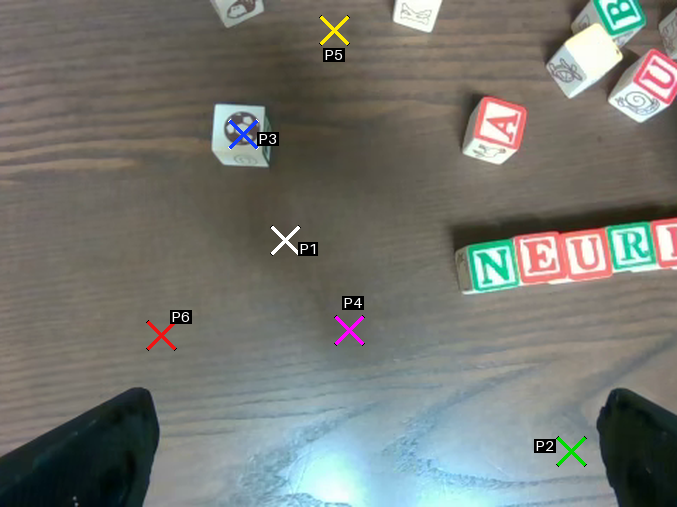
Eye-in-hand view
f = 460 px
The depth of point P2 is 11 in.
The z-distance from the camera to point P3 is 11 in.
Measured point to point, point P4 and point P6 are 5 in apart.
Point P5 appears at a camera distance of 13 in.
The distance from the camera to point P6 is 12 in.
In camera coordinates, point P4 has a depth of 12 in.
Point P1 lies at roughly 12 in from the camera.
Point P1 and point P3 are 3 in apart.
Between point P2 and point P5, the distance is 13 in.
